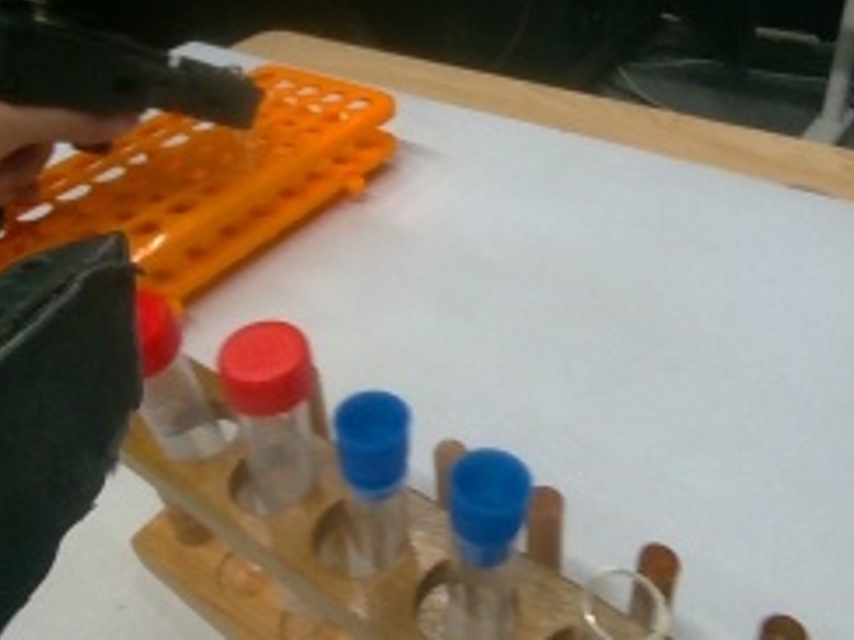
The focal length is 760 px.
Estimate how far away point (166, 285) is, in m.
0.38
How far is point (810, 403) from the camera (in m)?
0.31
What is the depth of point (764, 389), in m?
0.32
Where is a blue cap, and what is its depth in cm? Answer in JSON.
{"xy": [488, 473], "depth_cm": 15.0}
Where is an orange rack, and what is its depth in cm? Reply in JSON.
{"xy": [201, 187], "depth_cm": 40.5}
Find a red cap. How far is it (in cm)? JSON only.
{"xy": [267, 351], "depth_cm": 16.9}
